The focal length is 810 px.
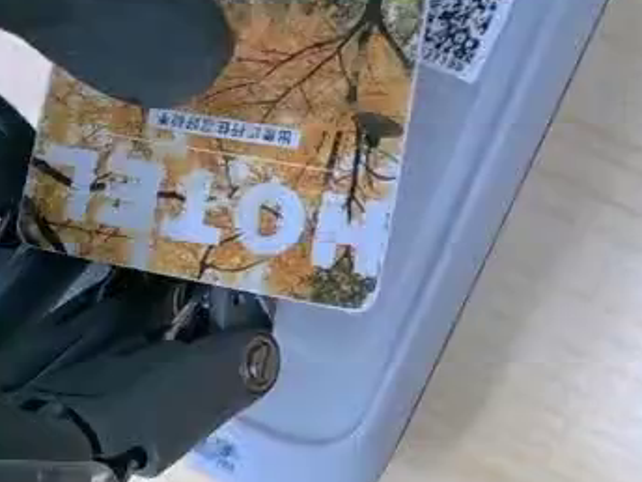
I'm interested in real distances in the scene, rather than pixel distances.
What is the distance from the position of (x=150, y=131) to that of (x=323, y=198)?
1.12 inches

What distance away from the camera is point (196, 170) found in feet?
0.390

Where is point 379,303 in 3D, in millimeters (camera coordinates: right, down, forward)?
(9, 10, 137)

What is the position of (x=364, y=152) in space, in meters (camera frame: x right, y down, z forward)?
(0.006, -0.013, 0.115)

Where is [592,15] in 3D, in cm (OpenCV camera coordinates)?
(3.8, -3.2, 11.9)

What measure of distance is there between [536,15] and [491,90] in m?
0.012

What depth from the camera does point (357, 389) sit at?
5.61 inches

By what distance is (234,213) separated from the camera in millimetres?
118

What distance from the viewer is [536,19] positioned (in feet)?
0.391

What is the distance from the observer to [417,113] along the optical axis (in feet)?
0.419

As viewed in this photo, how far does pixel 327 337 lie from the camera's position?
141 mm

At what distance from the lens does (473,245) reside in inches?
5.17

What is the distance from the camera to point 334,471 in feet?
0.484

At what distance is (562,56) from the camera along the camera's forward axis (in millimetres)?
120
